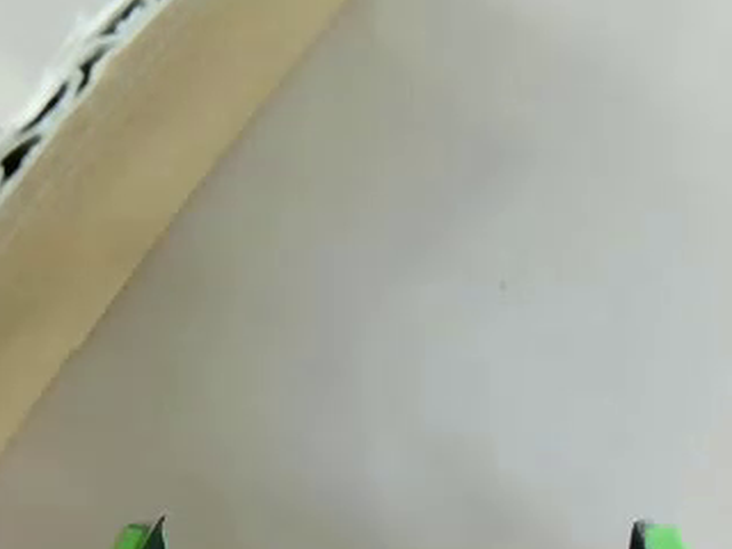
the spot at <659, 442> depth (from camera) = 26.2 centimeters
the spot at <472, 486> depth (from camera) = 25.1 centimeters
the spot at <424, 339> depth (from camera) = 25.8 centimeters
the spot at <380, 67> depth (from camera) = 27.5 centimeters
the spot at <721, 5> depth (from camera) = 30.0 centimeters
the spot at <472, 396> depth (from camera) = 25.7 centimeters
